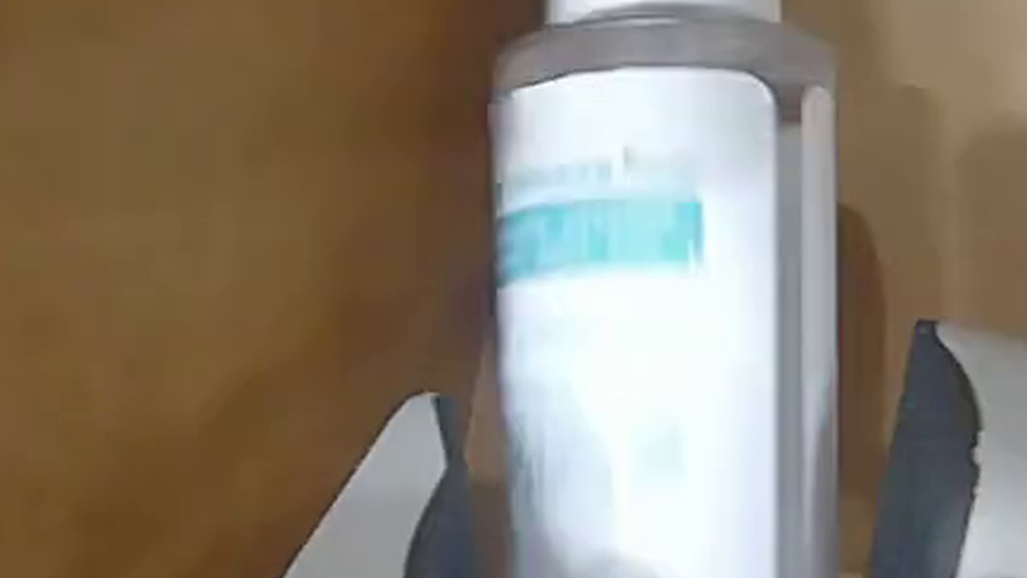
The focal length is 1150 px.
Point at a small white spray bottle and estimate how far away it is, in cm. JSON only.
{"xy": [666, 350], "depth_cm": 10.2}
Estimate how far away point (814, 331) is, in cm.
10.8
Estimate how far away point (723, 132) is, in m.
0.10
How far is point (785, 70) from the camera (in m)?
0.10
